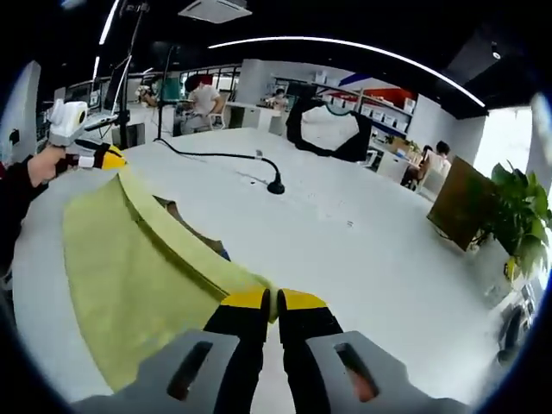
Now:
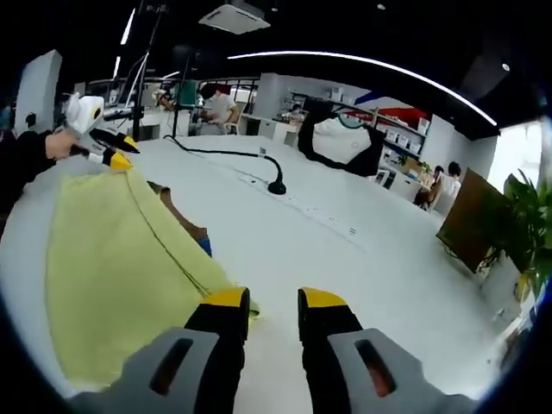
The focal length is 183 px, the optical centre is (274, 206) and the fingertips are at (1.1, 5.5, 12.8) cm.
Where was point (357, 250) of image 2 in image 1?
[355, 238]
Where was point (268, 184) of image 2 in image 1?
[267, 184]
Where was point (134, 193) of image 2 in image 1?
[143, 212]
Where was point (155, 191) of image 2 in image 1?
[163, 206]
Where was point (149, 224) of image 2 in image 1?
[164, 240]
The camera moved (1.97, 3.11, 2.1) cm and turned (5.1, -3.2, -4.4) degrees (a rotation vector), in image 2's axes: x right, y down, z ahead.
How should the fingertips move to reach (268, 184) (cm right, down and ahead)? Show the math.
Match in image 1: (267, 184)
Lens distortion: small
With the camera's turn undone = (267, 184) rotated by (-5.1, 3.2, 4.4) degrees = (278, 200)
Parallax in y = 200 - 184 = 16 px
Pixels from centre = 200 - 206 = -6 px
Depth = (focal length * move down - pixels from centre * move ahead) / parallax = (183 * 3.11 - (-6) * 2.1) / 16 = (569.13 - (-12.6)) / 16 = 581.73 / 16 = 36.4 cm
Right of the camera: about -1.1 cm
Down from the camera: about -4.5 cm
From the fingertips = (right, down, depth) - fingertips = (-1.1, -4.5, 36.4) - (1.1, 5.5, 12.8) = (-2.2, -10.0, 23.6) cm
Between the fingers? no
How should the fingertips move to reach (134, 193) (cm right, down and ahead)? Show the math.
Match in image 1: (143, 212)
Lens distortion: large, but it has little effect on this depth
With the camera's turn undone = (143, 212) rotated by (-5.1, 3.2, 4.4) degrees = (157, 218)
Parallax in y = 218 - 193 = 25 px
Pixels from centre = 218 - 206 = 12 px
Depth = (focal length * move down - pixels from centre * move ahead) / parallax = (183 * 3.11 - 12 * 2.1) / 25 = (569.13 - 25.2) / 25 = 543.93 / 25 = 21.8 cm
Right of the camera: about -21.2 cm
Down from the camera: about -2.0 cm
From the fingertips = (right, down, depth) - fingertips = (-21.2, -2.0, 21.8) - (1.1, 5.5, 12.8) = (-22.3, -7.5, 9.0) cm
Between the fingers? no
